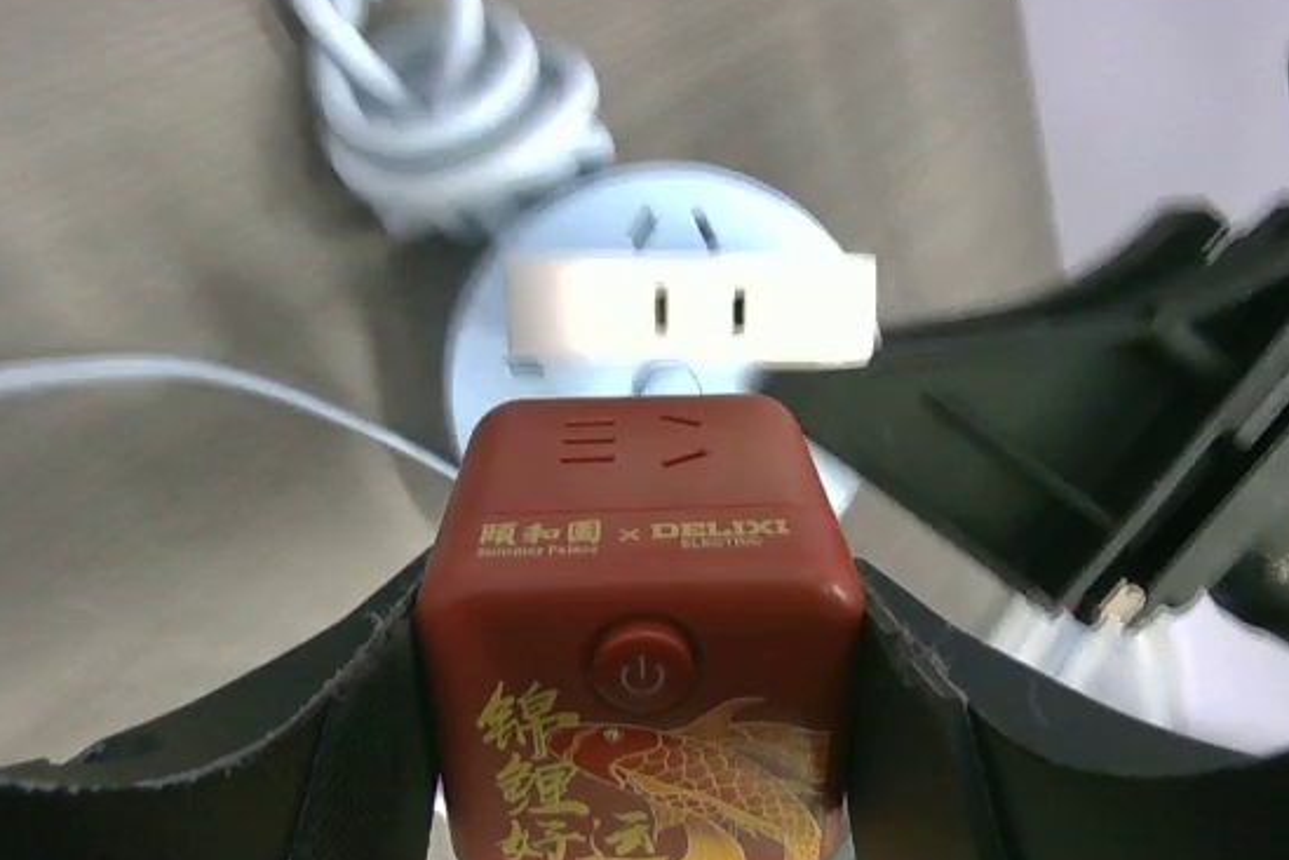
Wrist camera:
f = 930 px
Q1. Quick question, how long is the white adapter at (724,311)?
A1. About 6.1 centimeters.

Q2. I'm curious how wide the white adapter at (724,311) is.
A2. About 1.7 centimeters.

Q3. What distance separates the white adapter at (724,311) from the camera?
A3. About 14.8 centimeters.

